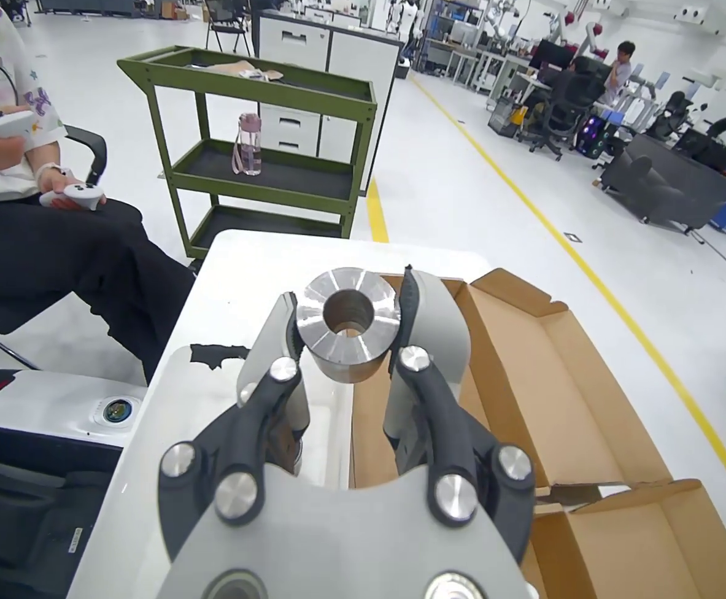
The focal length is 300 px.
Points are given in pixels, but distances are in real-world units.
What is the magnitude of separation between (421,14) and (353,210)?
5.48 metres

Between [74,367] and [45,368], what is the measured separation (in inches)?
3.50

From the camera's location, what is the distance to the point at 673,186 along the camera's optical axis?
2336 millimetres

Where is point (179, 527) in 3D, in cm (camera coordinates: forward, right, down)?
(5.8, -3.8, 4.7)

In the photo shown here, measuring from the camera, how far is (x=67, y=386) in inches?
22.01

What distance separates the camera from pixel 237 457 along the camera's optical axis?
6.4cm

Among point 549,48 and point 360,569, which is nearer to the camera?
point 360,569

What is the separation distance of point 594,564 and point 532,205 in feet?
8.62

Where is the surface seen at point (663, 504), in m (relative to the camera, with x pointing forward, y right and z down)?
(0.345, 0.391, 0.268)

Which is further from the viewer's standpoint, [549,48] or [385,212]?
[549,48]

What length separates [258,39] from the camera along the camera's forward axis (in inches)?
51.31

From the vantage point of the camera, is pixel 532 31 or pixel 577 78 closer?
pixel 577 78

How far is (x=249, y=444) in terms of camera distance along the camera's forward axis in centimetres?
6.7

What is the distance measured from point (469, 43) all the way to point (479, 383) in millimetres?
6106

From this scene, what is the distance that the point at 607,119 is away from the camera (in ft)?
11.58

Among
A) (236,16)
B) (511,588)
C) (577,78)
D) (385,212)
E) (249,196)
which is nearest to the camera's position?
(511,588)

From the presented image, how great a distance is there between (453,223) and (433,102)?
3152 mm

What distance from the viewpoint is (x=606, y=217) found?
2.50 meters

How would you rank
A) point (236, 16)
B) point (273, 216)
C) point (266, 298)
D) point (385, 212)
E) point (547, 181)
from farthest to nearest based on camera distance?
point (236, 16) > point (547, 181) > point (385, 212) > point (273, 216) > point (266, 298)

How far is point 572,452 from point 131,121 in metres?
3.04

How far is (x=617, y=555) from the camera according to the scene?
276mm

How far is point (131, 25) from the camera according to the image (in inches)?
153.06

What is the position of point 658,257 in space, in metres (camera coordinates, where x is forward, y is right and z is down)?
(2.181, 2.349, -0.332)
